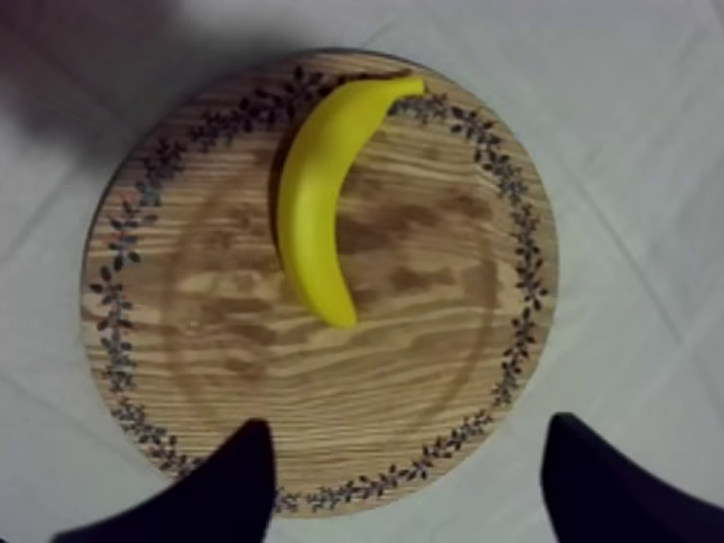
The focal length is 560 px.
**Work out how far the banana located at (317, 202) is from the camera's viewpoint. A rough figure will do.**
Approximately 296 millimetres.

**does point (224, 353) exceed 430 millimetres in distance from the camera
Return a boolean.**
false

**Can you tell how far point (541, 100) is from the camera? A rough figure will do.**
Depth: 363 millimetres.

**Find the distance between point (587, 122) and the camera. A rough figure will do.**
I'd say 379 millimetres.

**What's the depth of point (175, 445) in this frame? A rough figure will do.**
About 339 millimetres from the camera.

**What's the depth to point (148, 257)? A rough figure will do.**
Somewhere near 305 millimetres.

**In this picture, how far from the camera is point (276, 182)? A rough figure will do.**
319 millimetres from the camera.

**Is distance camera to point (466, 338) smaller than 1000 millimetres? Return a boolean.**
true

